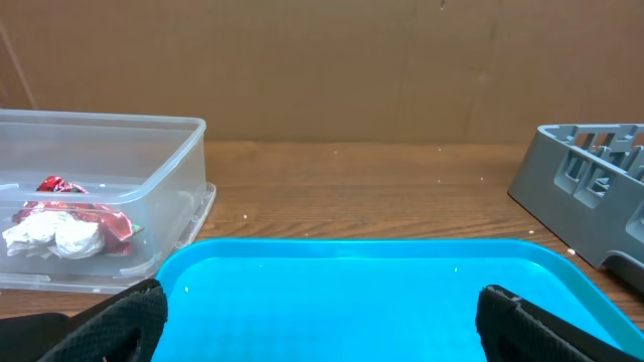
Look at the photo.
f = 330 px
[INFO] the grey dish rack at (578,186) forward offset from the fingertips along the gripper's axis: 10.4 inches.
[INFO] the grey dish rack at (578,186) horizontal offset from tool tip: 11.6 inches to the right.
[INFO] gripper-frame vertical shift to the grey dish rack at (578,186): 3.8 inches down.
